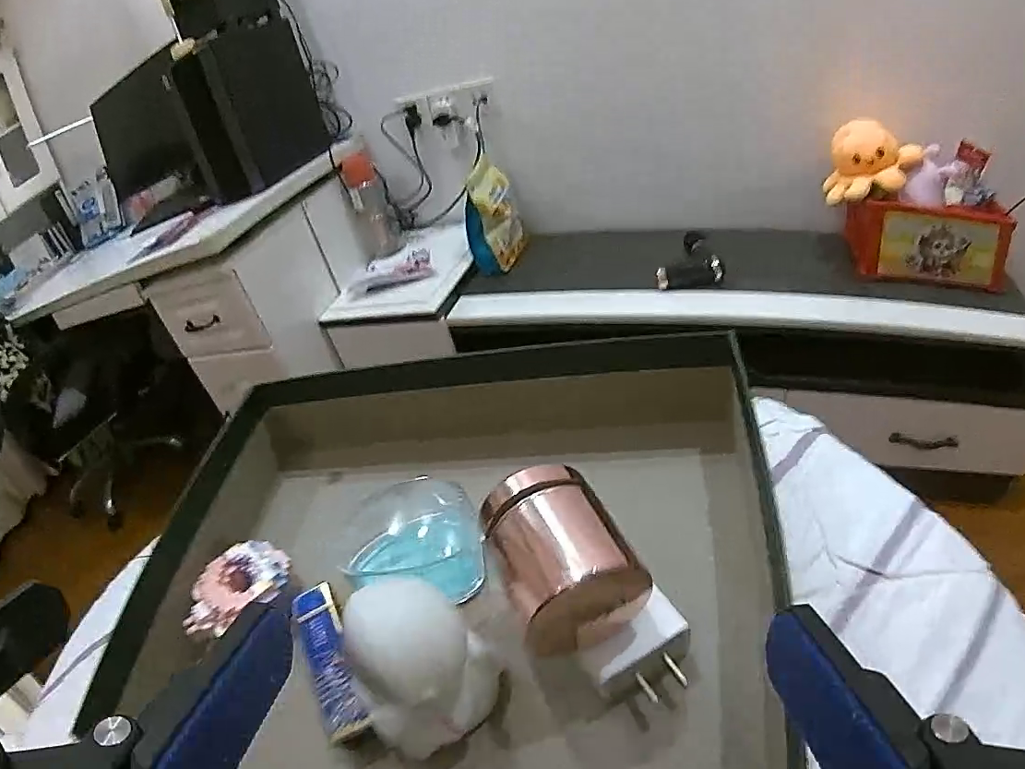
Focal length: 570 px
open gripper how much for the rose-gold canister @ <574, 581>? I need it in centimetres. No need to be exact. 4cm.
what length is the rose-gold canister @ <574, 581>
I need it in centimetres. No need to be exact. 7cm.
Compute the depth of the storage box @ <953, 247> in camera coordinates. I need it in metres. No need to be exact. 0.78m.
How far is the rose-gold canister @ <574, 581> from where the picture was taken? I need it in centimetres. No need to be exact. 17cm.
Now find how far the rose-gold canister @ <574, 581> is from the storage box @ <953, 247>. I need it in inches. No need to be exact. 42in.
